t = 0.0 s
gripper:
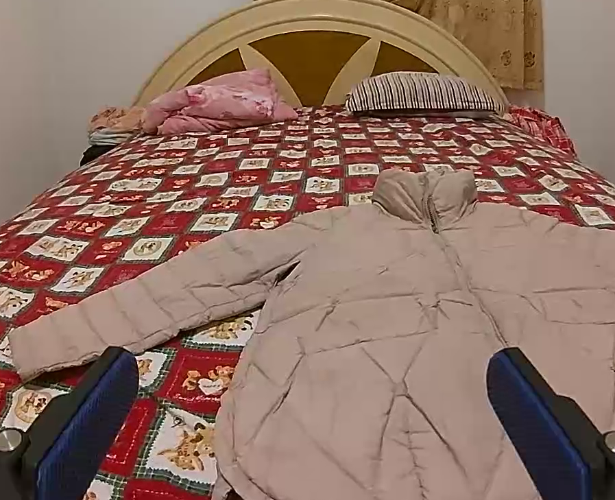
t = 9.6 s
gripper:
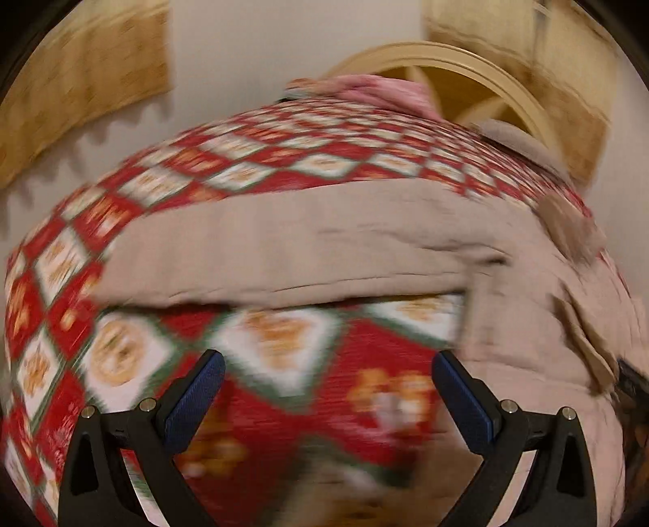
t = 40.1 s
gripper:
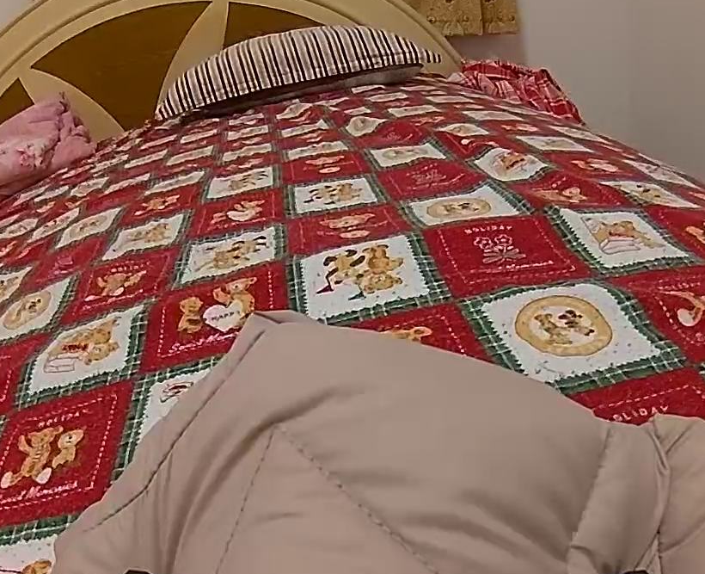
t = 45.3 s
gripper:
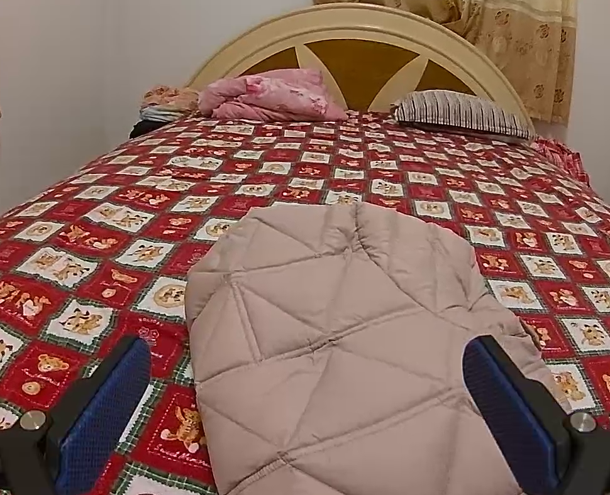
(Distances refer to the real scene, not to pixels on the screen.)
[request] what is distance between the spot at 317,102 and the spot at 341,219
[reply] about 125.0 cm
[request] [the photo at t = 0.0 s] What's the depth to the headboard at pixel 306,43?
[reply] about 180.2 cm
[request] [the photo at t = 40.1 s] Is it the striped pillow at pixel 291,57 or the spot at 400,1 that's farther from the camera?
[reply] the spot at 400,1
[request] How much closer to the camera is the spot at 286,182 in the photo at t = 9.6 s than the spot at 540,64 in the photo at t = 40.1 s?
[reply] 128.2 cm
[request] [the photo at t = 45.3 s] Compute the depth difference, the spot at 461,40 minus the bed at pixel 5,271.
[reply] about 118.8 cm
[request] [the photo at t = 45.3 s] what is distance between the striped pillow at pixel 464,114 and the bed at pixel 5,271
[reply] about 164.6 cm
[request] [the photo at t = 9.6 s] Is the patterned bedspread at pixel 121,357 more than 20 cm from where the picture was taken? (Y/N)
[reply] N
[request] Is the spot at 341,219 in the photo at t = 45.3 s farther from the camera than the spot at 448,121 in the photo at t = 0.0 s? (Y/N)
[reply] N
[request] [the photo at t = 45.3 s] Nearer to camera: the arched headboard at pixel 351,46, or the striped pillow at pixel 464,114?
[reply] the striped pillow
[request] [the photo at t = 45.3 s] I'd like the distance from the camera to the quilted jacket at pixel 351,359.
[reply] about 25.0 cm
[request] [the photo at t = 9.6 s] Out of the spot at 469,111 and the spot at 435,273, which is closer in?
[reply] the spot at 435,273
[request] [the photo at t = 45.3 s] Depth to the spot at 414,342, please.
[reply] about 25.9 cm
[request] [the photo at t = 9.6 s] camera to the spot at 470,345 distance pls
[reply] about 15.5 cm
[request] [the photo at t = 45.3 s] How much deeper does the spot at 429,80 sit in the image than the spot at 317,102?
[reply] about 27.5 cm
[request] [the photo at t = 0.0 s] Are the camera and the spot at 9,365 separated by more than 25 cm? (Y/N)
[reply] Y
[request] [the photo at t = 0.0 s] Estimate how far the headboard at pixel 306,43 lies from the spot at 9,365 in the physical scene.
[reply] about 180.5 cm
